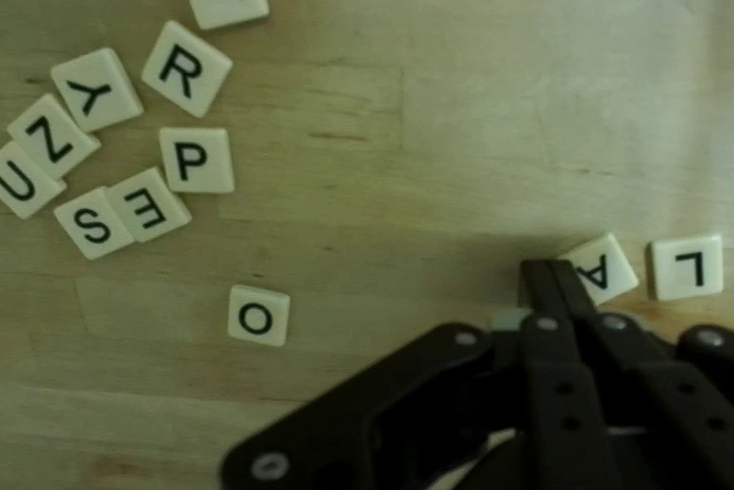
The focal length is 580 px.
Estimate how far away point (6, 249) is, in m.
0.19
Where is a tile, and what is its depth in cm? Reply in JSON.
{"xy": [608, 270], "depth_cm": 17.1}
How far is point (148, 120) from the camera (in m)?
0.17
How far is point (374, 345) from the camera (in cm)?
19.1
